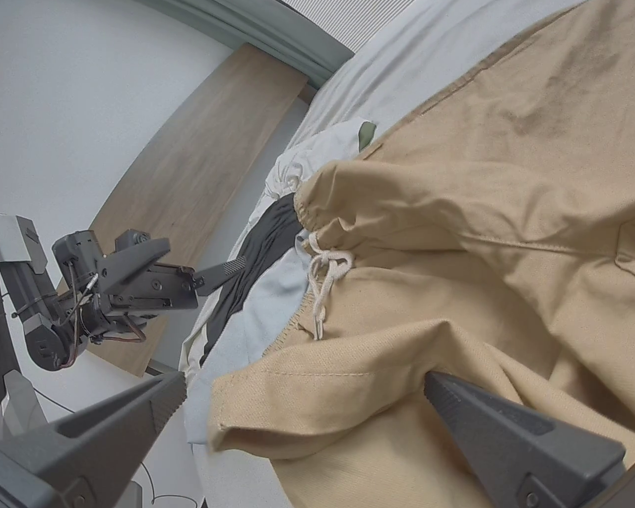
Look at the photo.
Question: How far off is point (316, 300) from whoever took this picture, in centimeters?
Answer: It's 23.6 centimeters away.

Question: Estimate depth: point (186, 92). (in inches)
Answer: Point (186, 92) sits about 36.5 inches away.

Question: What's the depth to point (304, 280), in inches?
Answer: Its depth is about 12.6 inches.

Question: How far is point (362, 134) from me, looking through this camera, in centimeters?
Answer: It's 38.1 centimeters away.

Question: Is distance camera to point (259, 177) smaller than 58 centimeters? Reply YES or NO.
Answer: NO.

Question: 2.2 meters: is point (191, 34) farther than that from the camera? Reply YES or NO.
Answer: NO.

